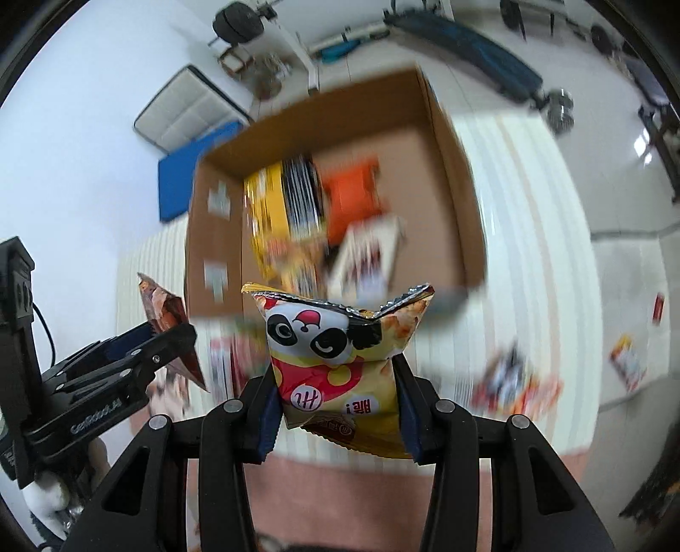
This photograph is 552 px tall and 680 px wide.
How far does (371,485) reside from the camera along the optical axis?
0.28m

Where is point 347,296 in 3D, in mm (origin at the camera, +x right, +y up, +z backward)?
(9, -9, -271)

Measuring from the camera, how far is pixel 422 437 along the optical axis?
63 mm

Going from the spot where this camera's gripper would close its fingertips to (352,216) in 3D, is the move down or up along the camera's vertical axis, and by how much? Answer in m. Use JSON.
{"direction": "up", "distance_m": 0.117}

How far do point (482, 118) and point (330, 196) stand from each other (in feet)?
0.82

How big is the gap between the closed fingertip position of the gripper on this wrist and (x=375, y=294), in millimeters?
138

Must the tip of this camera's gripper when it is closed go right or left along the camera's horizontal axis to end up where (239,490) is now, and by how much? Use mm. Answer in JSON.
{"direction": "left", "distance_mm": 24}

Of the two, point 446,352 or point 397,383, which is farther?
point 446,352

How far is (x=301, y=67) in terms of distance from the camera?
1416 mm

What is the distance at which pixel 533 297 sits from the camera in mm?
234

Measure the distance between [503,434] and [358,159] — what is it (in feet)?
1.13

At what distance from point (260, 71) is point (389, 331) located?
1.98m

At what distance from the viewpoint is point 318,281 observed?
280 mm

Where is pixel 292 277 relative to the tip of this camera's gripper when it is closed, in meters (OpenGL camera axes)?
(-0.054, 0.049, -0.162)

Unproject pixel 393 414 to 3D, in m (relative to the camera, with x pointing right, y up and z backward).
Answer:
(0.021, -0.048, -0.090)

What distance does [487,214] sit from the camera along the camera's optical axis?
264 mm

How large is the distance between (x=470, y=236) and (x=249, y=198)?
295 mm

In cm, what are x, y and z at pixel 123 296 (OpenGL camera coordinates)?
(-70.0, -2.8, -63.4)

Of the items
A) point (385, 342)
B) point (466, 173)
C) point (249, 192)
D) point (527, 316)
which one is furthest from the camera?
point (249, 192)

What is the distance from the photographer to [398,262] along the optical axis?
29.3 centimetres

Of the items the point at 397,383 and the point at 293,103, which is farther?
the point at 293,103

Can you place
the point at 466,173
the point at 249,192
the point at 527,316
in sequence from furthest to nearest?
1. the point at 249,192
2. the point at 527,316
3. the point at 466,173

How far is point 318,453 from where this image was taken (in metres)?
0.32

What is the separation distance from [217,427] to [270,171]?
350 mm

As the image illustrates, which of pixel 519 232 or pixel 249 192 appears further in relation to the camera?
pixel 249 192

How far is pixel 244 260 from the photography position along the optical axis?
39.0cm

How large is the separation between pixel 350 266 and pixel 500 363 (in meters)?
0.20
